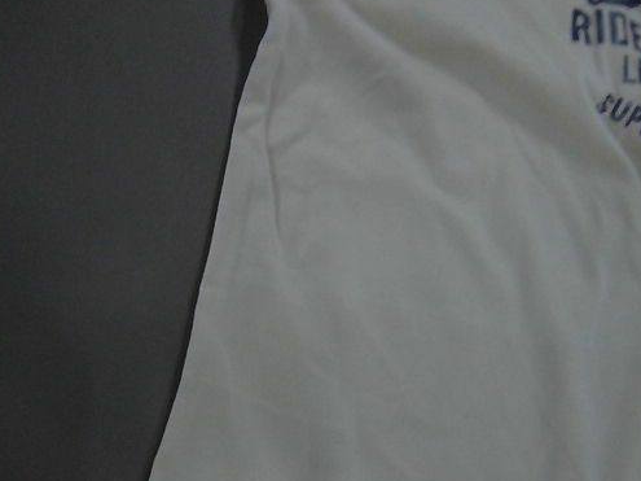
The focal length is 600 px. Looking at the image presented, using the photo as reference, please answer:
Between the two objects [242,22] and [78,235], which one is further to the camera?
[242,22]

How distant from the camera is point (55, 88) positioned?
199 mm

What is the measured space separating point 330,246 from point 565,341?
95mm

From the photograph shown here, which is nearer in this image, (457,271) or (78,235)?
(78,235)

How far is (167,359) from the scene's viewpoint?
0.635ft

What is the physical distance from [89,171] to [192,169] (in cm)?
3.3

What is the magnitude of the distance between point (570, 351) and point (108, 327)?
0.165m

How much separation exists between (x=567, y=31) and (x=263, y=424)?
195mm

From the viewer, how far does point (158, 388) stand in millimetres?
191

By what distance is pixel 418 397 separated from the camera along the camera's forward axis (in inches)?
8.17

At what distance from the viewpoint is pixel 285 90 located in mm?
213

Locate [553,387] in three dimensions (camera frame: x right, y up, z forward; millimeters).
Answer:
(85, -53, 220)

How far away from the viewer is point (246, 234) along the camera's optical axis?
8.01 inches

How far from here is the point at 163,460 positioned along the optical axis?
0.187 meters

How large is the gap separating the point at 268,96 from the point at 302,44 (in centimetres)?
2.2

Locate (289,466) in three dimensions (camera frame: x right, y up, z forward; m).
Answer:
(-0.010, -0.074, 0.194)

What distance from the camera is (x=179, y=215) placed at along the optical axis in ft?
0.663

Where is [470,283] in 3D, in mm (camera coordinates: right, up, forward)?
(54, -16, 220)

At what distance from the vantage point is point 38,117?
0.196m

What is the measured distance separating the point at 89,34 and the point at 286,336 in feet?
0.400
